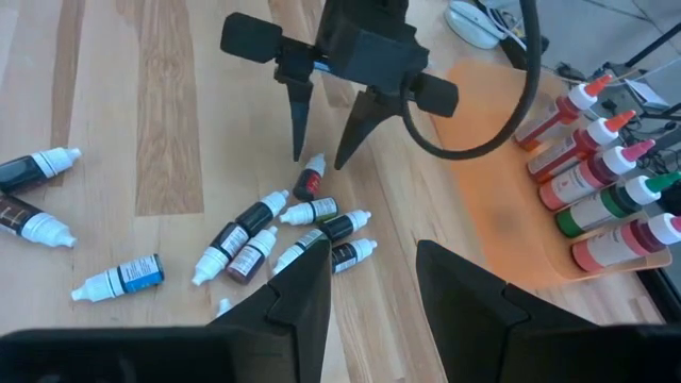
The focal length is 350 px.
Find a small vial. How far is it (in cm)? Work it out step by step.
Location: (135, 276)
Edge pixels: (112, 268), (121, 294)
Span in the image = √((121 − 112)² + (294 − 268)²) = 28 px
True span ≈ 1.7 cm
Distance = focal length × true span ÷ span in the image = 350 × 1.7 ÷ 28 = 21.2 cm
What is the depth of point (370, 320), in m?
0.271
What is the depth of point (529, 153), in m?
0.460
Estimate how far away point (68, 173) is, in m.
0.241
